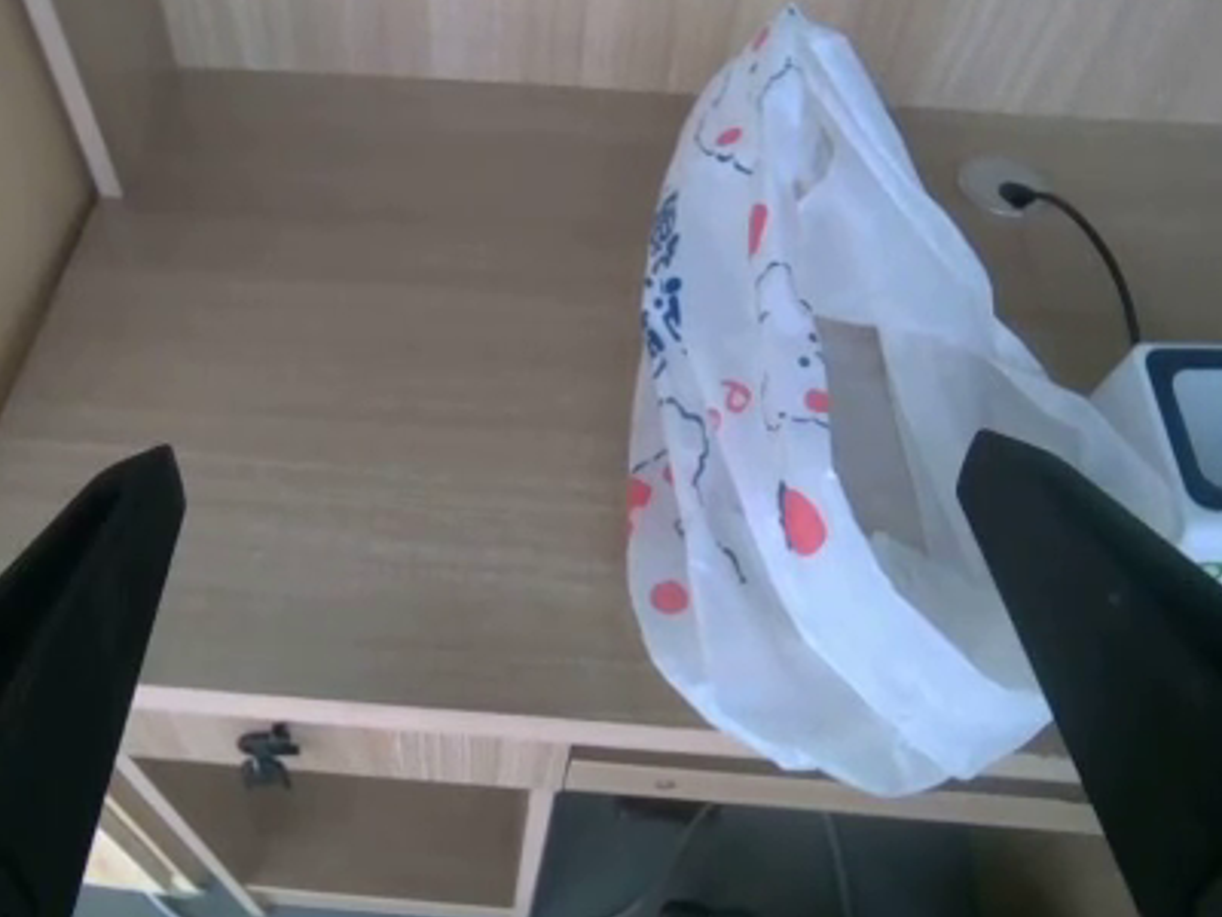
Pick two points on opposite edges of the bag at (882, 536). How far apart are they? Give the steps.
True size ≈ 27.4 cm
Opposite edges: (655, 219), (1026, 738)
Size in pixels = √((1026 − 655)² + (738 − 219)²) = 638 px
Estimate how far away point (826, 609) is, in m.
0.379
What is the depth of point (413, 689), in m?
0.441
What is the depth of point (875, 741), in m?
0.389
